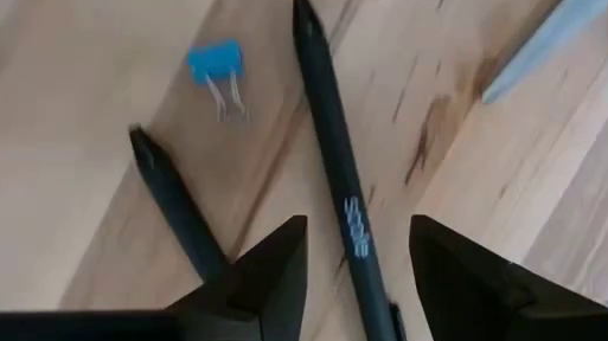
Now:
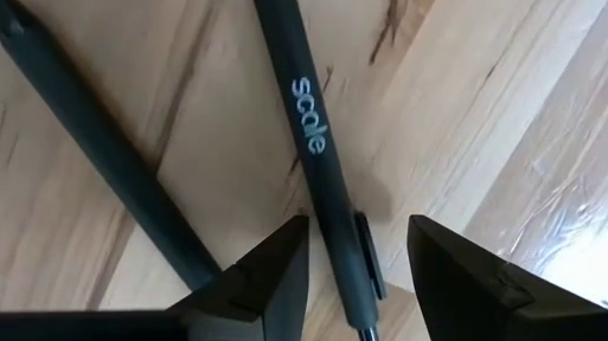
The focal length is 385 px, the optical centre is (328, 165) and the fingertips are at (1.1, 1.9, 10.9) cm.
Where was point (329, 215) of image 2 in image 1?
[368, 305]
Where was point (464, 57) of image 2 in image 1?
[481, 179]
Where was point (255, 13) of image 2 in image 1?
[318, 145]
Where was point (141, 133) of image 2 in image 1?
[224, 235]
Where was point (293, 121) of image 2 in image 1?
[344, 231]
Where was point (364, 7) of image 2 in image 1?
[400, 143]
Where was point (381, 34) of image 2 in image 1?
[413, 162]
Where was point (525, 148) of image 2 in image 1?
[537, 251]
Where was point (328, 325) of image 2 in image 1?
out of view
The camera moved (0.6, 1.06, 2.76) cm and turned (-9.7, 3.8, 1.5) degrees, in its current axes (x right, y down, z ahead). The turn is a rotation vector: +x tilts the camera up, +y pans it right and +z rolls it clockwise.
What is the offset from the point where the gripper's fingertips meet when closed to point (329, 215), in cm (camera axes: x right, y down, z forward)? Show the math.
In image 1: (368, 305)
Lens distortion: small, but the point shifts too little to triangulate reliably
Depth: about 10.5 cm
Right of the camera = (x - centre x) * depth / focal length = (329 - 328) * 10.5 / 385 = 0.0 cm
Down from the camera = (y - centre y) * depth / focal length = (215 - 165) * 10.5 / 385 = 1.4 cm
From the fingertips = (right, down, depth) - fingertips = (0.0, 1.4, 10.5) - (1.1, 1.9, 10.9) = (-1.1, -0.5, -0.4) cm
If I closed now, would that point be between the fingertips? yes
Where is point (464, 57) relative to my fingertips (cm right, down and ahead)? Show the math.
In image 1: (481, 179)
Lens distortion: small
Corrected for the turn = (481, 179) rotated by (9.7, -3.8, -1.5) degrees = (453, 110)
Parallax in y = 110 - 57 = 53 px
Pixels from centre = 110 - 165 = -55 px
Depth = (focal length * move down - pixels from centre * move ahead) / parallax = (385 * 1.06 - (-55) * 2.76) / 53 = (408.1 - (-151.8)) / 53 = 559.9 / 53 = 10.6 cm
Right of the camera = (x - centre x) * depth / focal length = (464 - 328) * 10.6 / 385 = 3.7 cm
Down from the camera = (y - centre y) * depth / focal length = (57 - 165) * 10.6 / 385 = -3.0 cm
From the fingertips = (right, down, depth) - fingertips = (3.7, -3.0, 10.6) - (1.1, 1.9, 10.9) = (2.6, -4.9, -0.3) cm
If I closed now, would that point be between the fingertips? no
